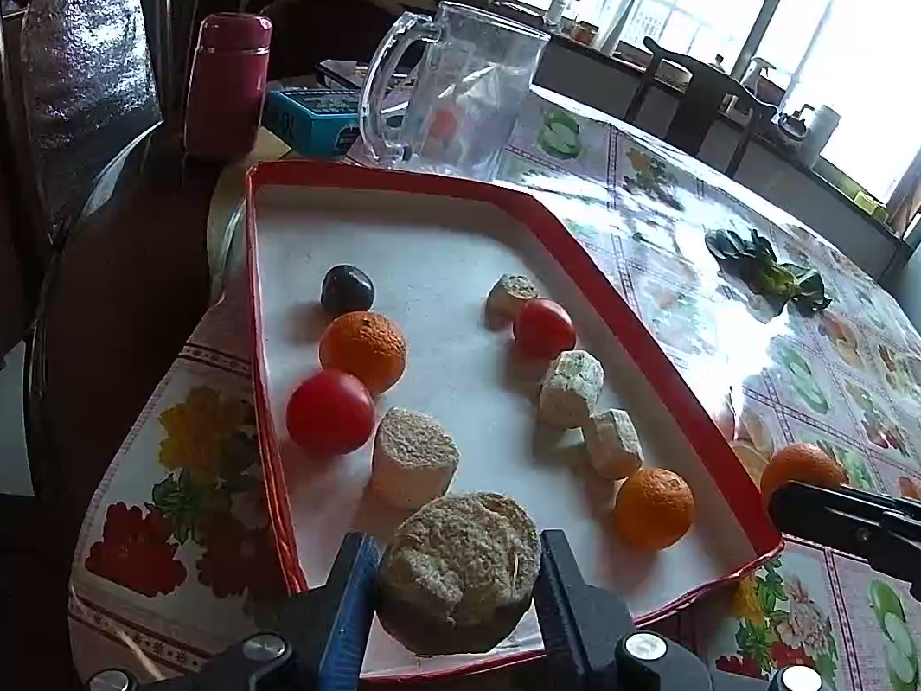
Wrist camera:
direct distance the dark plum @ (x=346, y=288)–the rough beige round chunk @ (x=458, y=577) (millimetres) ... 175
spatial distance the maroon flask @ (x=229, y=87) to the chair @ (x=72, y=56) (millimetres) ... 265
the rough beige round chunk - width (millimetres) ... 33
